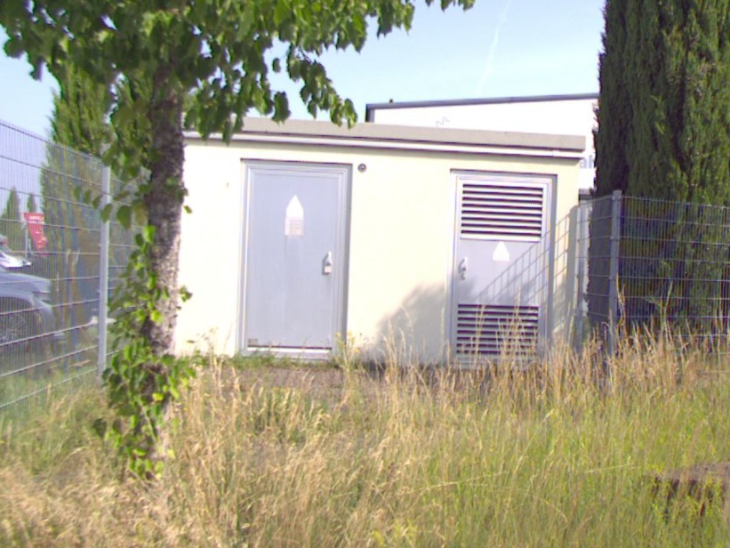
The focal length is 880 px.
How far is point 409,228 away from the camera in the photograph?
33.8ft

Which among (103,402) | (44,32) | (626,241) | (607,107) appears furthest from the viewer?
(607,107)

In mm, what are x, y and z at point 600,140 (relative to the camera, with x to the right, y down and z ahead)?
(3276, -1783, 11975)

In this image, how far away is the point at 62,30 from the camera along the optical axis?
9.19 ft

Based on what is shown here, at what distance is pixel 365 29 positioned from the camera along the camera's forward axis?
2.82 metres

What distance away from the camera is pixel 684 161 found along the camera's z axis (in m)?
10.3

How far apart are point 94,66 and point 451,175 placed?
7614mm

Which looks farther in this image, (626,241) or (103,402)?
(626,241)

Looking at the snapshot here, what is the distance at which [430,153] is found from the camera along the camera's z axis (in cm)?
1027

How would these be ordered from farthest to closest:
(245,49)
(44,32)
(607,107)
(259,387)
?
(607,107), (259,387), (245,49), (44,32)

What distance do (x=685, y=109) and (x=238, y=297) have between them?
5668 mm

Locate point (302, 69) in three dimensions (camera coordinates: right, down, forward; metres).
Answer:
(-0.26, -0.85, 3.83)

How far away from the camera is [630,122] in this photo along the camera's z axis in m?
11.5

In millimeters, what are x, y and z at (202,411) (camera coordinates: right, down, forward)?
(-1238, 1021, 6935)

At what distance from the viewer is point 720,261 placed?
34.0ft

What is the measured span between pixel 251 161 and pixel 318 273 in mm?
1476

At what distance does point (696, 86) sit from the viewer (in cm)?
1010

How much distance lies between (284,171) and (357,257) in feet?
4.19

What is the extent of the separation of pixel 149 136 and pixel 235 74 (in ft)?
1.40

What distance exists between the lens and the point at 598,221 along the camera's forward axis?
953cm

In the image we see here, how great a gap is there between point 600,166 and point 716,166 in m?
2.16

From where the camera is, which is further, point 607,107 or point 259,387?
point 607,107
